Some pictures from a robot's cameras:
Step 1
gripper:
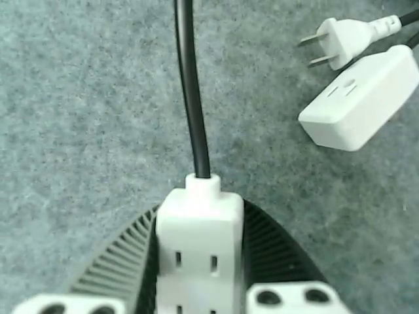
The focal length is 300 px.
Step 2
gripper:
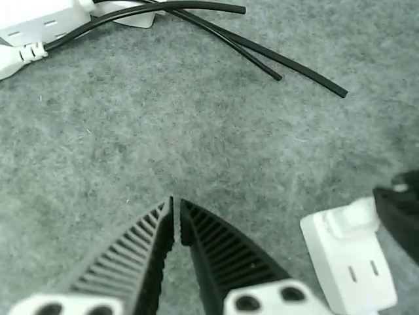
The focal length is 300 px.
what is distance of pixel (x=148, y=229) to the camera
10.5 centimeters
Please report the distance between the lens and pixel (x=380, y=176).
18.6 centimeters
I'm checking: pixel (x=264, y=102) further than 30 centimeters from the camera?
no
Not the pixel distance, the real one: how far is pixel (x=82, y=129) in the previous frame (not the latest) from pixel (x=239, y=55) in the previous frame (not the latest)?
6.9 centimeters
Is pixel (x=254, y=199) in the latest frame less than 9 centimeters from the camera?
no
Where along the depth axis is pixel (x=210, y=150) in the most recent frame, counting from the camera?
17.8 centimeters
